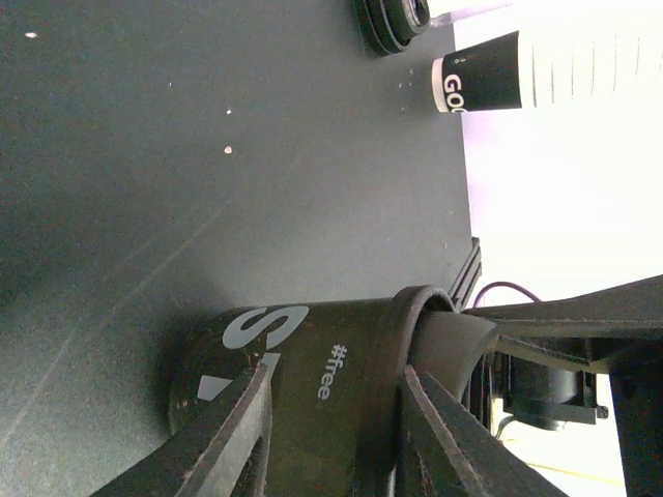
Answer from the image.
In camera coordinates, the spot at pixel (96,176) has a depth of 13.1 centimeters.
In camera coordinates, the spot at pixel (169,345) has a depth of 15.5 centimeters.
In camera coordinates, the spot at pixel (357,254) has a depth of 29.5 centimeters.
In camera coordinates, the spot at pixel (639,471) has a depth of 14.4 centimeters.
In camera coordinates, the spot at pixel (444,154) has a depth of 51.4 centimeters.
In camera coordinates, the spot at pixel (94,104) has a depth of 13.0 centimeters.
